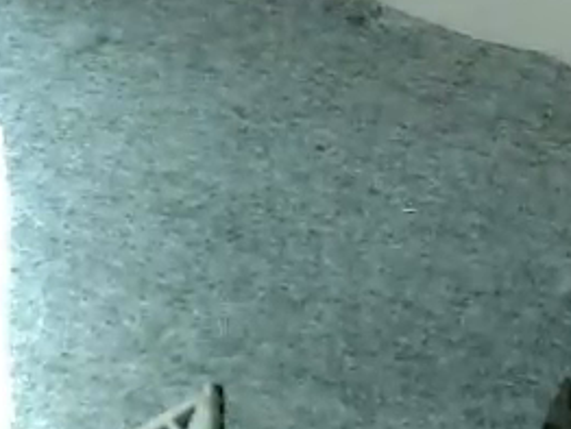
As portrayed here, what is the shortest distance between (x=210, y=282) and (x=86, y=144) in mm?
71

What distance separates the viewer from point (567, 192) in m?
0.325

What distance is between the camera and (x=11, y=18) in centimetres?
36.9

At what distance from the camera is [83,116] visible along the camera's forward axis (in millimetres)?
331

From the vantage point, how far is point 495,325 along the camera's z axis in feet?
0.917

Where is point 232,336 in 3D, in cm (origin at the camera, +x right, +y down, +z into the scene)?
(-1.5, 3.3, 26.9)

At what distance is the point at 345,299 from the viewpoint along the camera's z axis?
0.925 feet

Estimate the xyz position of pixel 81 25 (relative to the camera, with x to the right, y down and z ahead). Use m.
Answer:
(-0.075, -0.070, 0.371)

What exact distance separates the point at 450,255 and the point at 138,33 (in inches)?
5.89

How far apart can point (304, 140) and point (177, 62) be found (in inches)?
2.37

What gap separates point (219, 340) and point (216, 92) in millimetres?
111

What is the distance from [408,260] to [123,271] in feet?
0.277

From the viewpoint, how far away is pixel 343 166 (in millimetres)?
324

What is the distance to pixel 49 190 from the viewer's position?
30.5 cm

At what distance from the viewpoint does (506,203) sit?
0.318 m

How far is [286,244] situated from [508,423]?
0.085 meters

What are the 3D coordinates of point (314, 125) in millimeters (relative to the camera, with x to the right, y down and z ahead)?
(10, -31, 340)

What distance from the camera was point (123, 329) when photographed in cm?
26.8
